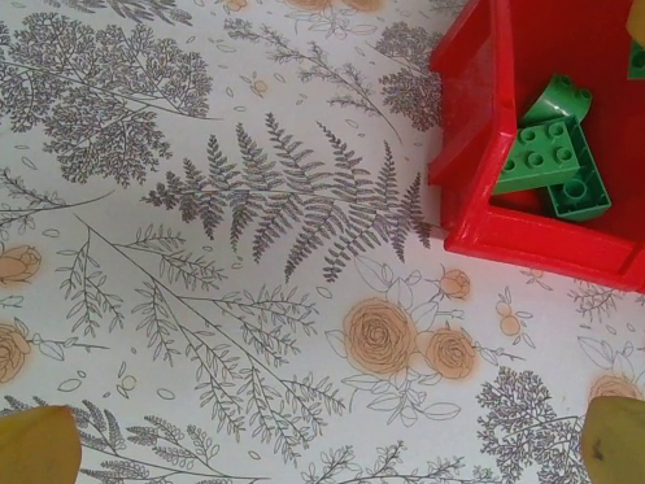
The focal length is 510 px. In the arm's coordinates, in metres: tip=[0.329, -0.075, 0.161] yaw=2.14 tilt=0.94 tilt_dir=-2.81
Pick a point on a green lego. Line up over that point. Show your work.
Green lego: pixel (541, 160)
Spot straight below the gripper: (228, 460)
Error right in the image ≈ 0.160 m
Error up in the image ≈ 0.155 m
Image right, in the arm's axes = (cos(yaw), sin(yaw)) = (cos(2.14), sin(2.14)) = (-0.539, 0.842)
Image up, in the arm's axes = (-sin(yaw), cos(yaw)) = (-0.842, -0.539)
Move = error right × image right + error up × image up = 0.160 × (-0.539, 0.842) + 0.155 × (-0.842, -0.539) = (-0.217, 0.051) m
New position = tip + move = (0.329, -0.075) + (-0.217, 0.051) = (0.112, -0.024) m
Distance to move = √((-0.217)² + 0.051²) = 0.223 m
Already lined up (within 0.02 m)? 0.223 ≥ 0.02, so no
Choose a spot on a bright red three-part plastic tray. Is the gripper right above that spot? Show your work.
Bright red three-part plastic tray: pixel (541, 17)
Spot straight below the gripper: (228, 460)
Error right in the image ≈ 0.173 m
Error up in the image ≈ 0.257 m
Image right, in the arm's axes = (cos(yaw), sin(yaw)) = (cos(2.14), sin(2.14)) = (-0.539, 0.842)
Image up, in the arm's axes = (-sin(yaw), cos(yaw)) = (-0.842, -0.539)
Move = error right × image right + error up × image up = 0.173 × (-0.539, 0.842) + 0.257 × (-0.842, -0.539) = (-0.310, 0.007) m
New position = tip + move = (0.329, -0.075) + (-0.310, 0.007) = (0.019, -0.068) m
Distance to move = √((-0.310)² + 0.007²) = 0.310 m
Lined up (within 0.02 m)? 0.310 ≥ 0.02, so no
